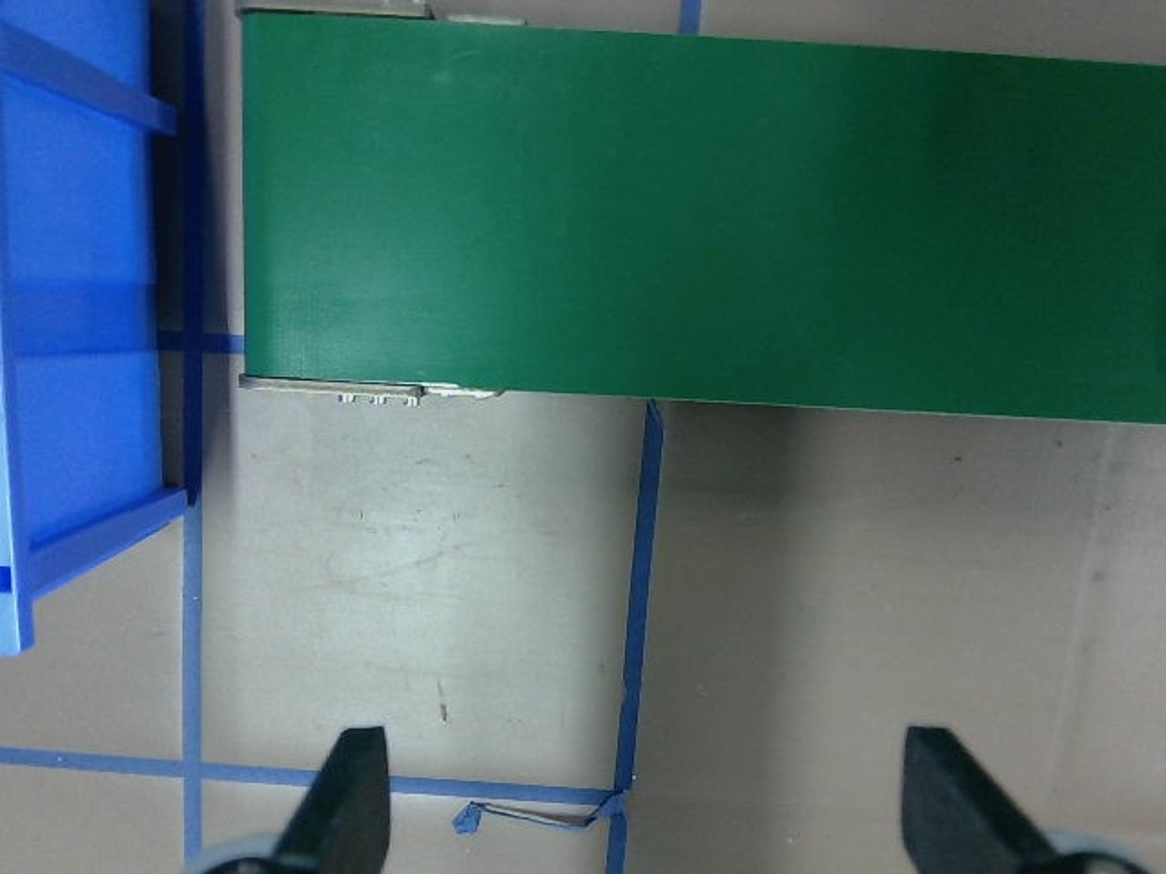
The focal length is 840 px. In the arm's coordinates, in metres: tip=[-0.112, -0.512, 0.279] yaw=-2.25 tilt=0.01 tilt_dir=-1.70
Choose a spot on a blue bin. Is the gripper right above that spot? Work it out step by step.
Blue bin: at (82, 496)
Where the gripper would land: (611, 490)
Error right in the image ≈ -0.230 m
Error up in the image ≈ 0.015 m
Image right, in the arm's axes = (cos(yaw), sin(yaw)) = (cos(-2.25), sin(-2.25)) = (-0.628, -0.778)
Image up, in the arm's axes = (-sin(yaw), cos(yaw)) = (0.778, -0.628)
Move = error right × image right + error up × image up = -0.230 × (-0.628, -0.778) + 0.015 × (0.778, -0.628) = (0.156, 0.170) m
New position = tip + move = (-0.112, -0.512) + (0.156, 0.170) = (0.044, -0.342) m
Distance to move = √(0.156² + 0.170²) = 0.231 m
Lined up (within 0.02 m)? 0.231 ≥ 0.02, so no
